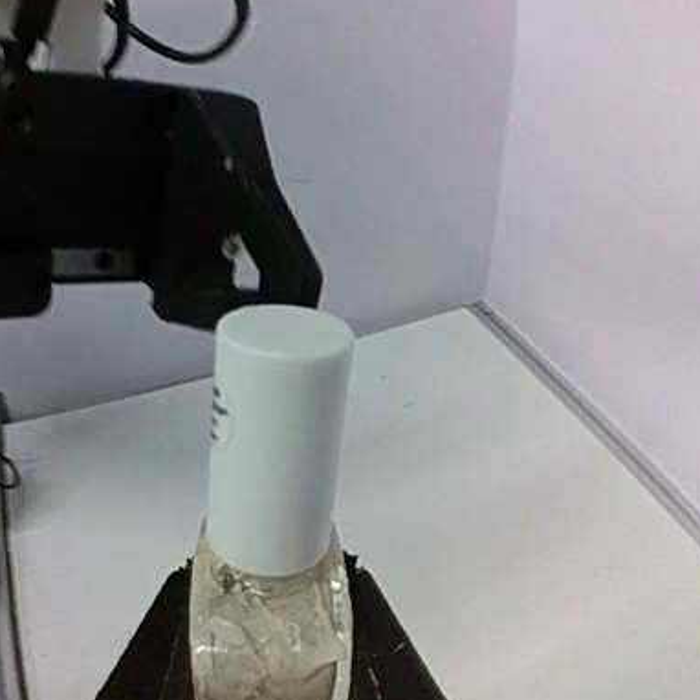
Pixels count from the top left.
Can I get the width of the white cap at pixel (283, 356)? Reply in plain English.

I'd put it at 1.5 cm.

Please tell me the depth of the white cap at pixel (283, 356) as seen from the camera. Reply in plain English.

Its depth is about 6.8 cm.

